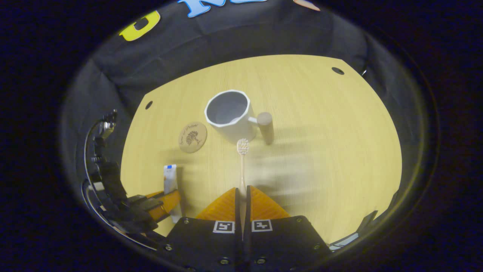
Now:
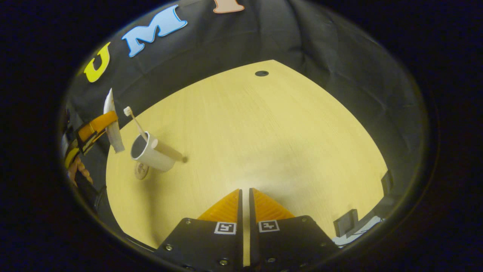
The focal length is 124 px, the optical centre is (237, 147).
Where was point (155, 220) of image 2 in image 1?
[207, 204]
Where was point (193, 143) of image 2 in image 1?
[280, 121]
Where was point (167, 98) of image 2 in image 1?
[230, 63]
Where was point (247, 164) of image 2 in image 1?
[336, 157]
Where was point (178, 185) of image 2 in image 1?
[258, 166]
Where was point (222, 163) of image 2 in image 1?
[315, 151]
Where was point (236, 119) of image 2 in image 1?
[326, 110]
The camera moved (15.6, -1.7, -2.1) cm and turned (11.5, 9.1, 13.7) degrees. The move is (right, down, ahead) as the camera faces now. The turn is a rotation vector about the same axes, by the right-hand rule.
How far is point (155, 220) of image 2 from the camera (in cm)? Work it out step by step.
In image 1: (207, 204)
Lens distortion: too large to triangulate
Depth by eye ≈ 21.4 cm
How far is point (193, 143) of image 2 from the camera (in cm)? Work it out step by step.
In image 1: (280, 121)
Lens distortion: too large to triangulate
Depth by eye ≈ 30.6 cm
